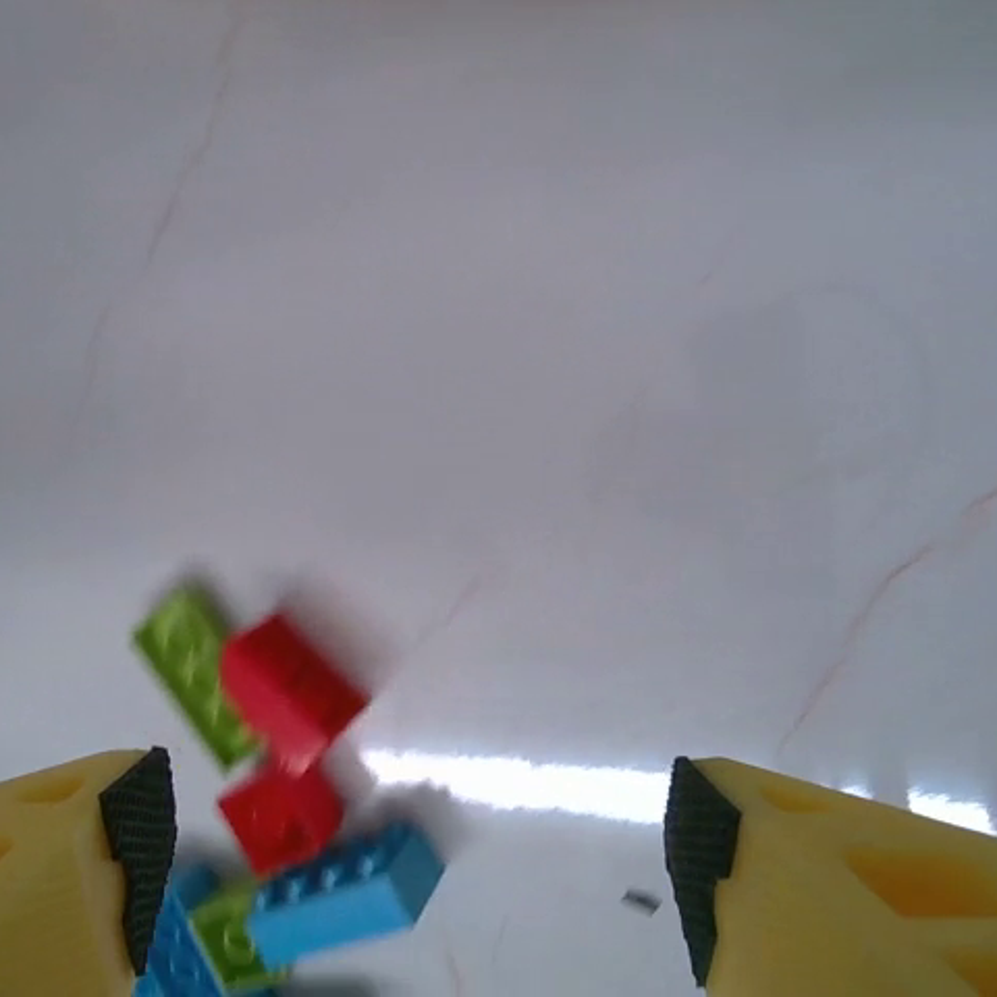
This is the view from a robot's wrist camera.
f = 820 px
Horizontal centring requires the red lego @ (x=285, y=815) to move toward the right.
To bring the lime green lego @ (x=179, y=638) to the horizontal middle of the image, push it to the right.
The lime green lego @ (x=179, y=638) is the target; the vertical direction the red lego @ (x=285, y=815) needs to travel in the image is up.
